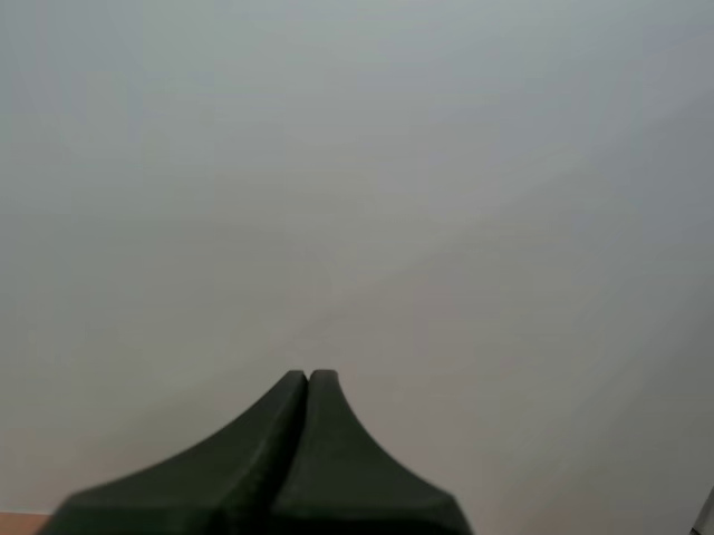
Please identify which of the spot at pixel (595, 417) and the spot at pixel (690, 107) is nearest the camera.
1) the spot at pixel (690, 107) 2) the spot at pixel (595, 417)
1
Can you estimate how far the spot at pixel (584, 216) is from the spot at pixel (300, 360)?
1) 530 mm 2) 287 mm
2
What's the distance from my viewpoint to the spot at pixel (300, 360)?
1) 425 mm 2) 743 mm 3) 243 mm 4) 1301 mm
1
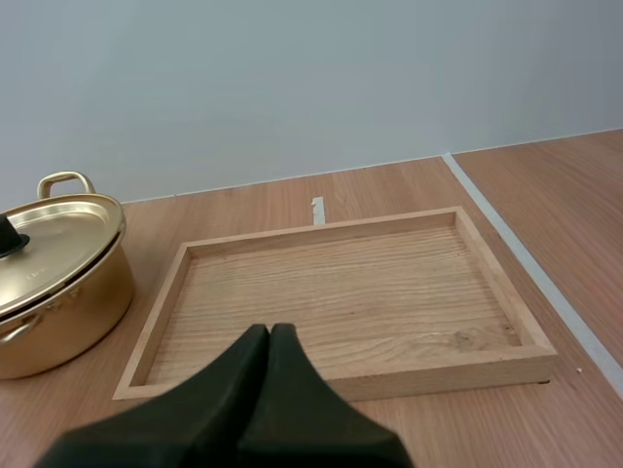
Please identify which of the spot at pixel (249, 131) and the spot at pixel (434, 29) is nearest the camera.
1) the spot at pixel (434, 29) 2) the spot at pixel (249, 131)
1
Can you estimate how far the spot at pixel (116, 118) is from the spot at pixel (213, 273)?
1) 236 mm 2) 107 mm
1
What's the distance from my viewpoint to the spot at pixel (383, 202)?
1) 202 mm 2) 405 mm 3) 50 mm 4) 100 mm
2
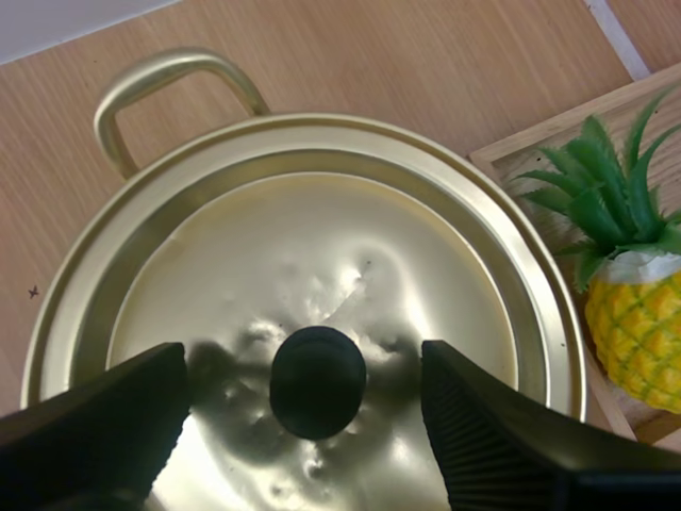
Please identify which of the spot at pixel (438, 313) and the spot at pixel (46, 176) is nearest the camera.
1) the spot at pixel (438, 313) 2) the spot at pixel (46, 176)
1
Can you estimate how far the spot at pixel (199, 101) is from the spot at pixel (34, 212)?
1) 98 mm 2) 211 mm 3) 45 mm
1
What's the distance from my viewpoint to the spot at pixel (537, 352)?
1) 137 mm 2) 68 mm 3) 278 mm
1
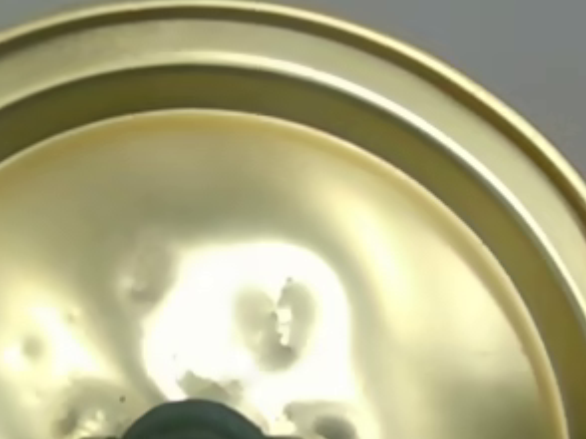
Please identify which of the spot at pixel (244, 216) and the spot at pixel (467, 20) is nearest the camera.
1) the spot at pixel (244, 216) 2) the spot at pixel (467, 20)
1
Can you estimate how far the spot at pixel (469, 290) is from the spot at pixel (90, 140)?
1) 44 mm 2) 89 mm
2
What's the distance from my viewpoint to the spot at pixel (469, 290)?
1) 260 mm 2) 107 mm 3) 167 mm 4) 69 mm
3
